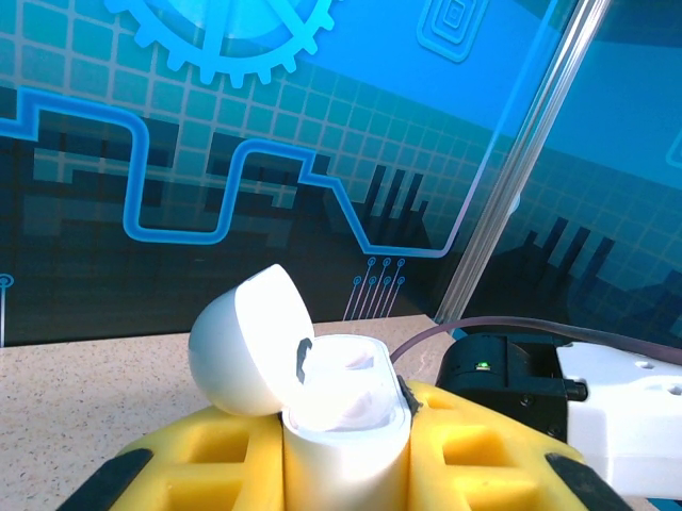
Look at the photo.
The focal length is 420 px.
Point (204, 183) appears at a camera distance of 0.524 m.
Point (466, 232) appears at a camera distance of 0.857 m.
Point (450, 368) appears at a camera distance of 0.224 m.
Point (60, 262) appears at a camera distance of 0.475 m.
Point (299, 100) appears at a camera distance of 0.542 m.
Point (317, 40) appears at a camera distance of 0.518 m.
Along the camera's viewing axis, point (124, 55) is 0.421 m out.
